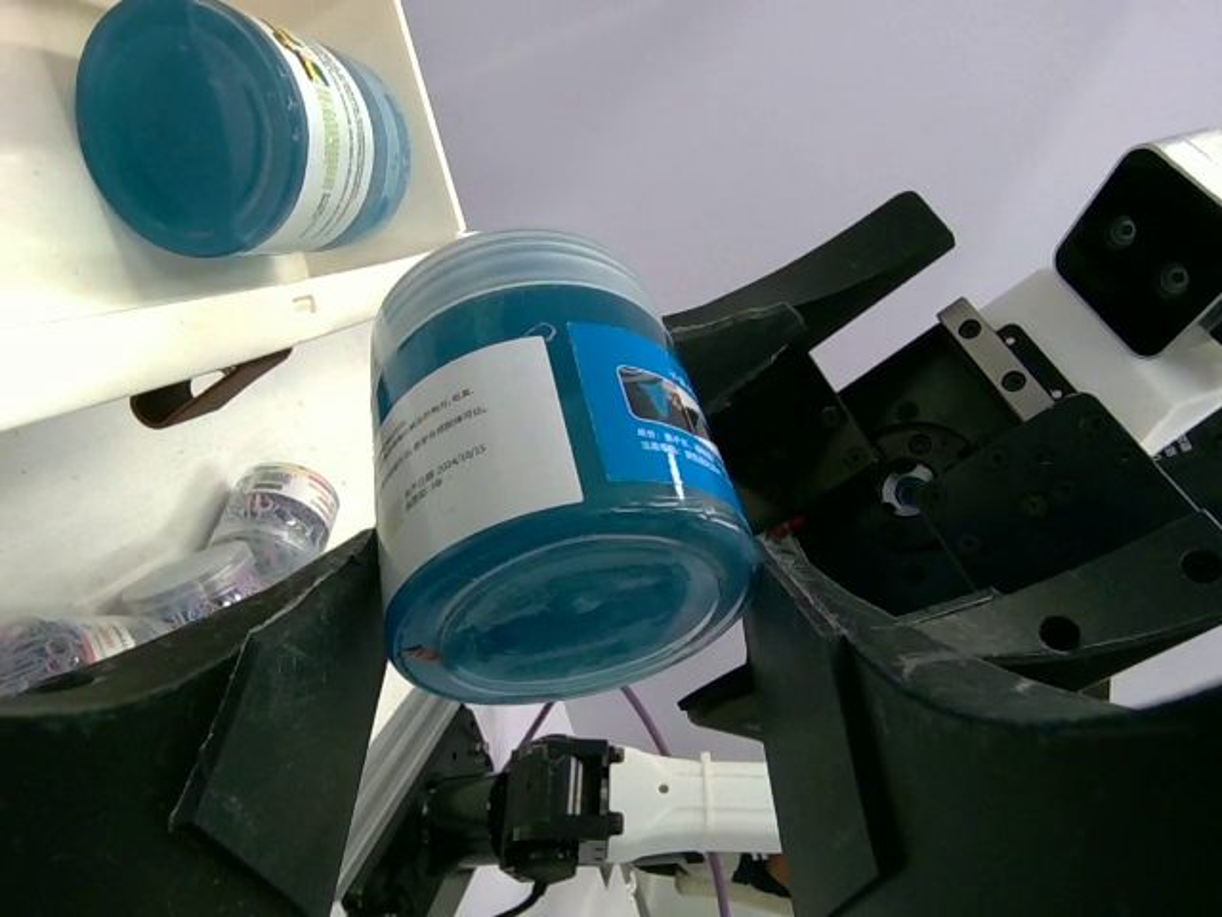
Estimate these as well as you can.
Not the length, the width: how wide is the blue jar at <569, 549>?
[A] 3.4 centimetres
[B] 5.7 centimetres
B
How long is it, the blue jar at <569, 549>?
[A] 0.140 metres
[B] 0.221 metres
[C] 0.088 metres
C
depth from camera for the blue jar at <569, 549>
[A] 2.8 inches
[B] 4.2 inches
B
